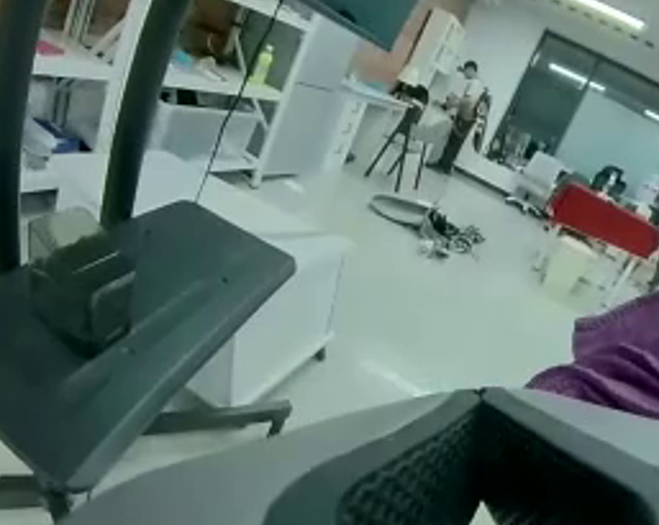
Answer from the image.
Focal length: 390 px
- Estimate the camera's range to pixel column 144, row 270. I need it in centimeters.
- Approximately 53.4cm.
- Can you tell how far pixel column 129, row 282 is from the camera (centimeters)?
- Roughly 41.1cm.
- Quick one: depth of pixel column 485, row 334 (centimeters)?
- Looks like 186.2cm.
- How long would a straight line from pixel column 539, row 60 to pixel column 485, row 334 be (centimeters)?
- About 420.5cm apart.
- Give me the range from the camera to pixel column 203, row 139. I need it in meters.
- Its depth is about 1.993m.
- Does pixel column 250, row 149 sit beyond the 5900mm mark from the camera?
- No
